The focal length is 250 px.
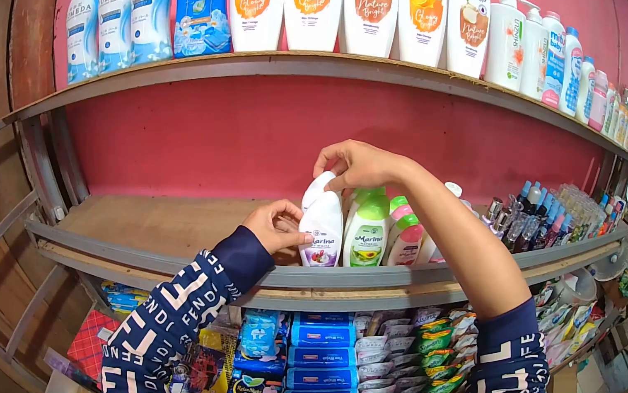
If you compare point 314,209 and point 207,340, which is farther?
point 207,340

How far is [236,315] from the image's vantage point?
2.393 ft

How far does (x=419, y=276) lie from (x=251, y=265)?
26.4 centimetres

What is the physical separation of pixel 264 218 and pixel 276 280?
0.317 feet

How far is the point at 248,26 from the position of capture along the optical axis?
292 mm

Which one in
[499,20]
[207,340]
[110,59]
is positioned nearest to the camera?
[499,20]

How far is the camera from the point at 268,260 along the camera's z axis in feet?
1.053

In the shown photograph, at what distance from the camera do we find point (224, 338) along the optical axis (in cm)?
67.7

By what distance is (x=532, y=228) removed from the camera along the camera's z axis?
1.285ft

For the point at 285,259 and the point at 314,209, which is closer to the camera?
the point at 314,209

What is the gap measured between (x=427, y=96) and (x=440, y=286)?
421 mm

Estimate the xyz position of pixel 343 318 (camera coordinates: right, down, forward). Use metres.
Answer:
(0.091, 0.374, 0.712)

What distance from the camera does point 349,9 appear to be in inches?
11.07

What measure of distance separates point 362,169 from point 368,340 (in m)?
0.546

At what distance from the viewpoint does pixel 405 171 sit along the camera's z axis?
0.278m

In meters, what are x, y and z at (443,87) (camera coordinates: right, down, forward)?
(0.195, -0.164, 0.321)

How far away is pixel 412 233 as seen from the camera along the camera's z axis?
38.4 centimetres

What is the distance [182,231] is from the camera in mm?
515

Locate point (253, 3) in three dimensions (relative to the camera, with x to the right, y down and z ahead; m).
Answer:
(-0.083, -0.271, 0.272)

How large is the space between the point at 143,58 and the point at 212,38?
125 millimetres

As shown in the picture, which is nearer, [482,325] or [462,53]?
[482,325]

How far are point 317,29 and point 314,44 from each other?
25mm

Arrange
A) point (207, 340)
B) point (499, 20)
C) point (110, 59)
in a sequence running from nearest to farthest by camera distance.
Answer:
point (499, 20) < point (110, 59) < point (207, 340)
